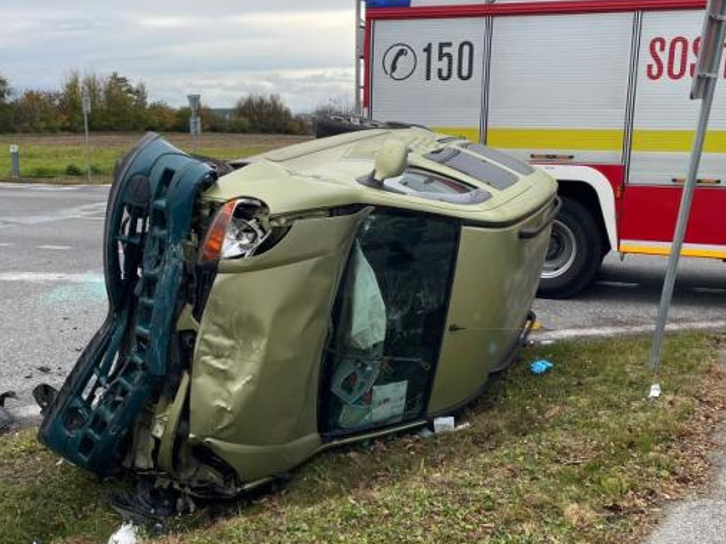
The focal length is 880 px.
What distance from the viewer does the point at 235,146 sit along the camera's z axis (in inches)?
1580

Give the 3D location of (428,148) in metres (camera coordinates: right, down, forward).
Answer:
(0.39, -0.73, 5.23)

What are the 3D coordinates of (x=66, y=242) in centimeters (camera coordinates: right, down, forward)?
(-397, -39, 1177)

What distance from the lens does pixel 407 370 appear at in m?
4.31

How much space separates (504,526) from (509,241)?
1693 millimetres

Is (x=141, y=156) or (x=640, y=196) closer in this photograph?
(x=141, y=156)

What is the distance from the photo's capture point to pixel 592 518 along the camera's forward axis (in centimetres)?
343

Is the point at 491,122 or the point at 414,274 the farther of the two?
the point at 491,122

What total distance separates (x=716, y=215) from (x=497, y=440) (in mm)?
4218

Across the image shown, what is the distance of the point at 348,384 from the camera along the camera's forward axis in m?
4.12

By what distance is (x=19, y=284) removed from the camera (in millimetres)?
8826

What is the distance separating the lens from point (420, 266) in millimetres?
4182

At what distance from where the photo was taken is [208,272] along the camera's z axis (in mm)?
3609

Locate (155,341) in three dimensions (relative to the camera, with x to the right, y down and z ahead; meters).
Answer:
(-0.86, 0.29, 3.65)

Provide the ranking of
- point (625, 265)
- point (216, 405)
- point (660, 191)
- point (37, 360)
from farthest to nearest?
point (625, 265) → point (660, 191) → point (37, 360) → point (216, 405)

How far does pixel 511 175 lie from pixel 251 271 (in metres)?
2.33

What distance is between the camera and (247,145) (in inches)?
1627

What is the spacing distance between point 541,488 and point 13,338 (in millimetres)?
4684

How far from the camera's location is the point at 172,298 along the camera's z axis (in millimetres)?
3641

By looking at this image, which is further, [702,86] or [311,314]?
[702,86]

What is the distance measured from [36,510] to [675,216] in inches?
237

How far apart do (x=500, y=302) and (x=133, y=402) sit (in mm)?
1990

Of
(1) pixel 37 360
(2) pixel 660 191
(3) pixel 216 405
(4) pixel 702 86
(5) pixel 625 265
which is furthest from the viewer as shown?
(5) pixel 625 265
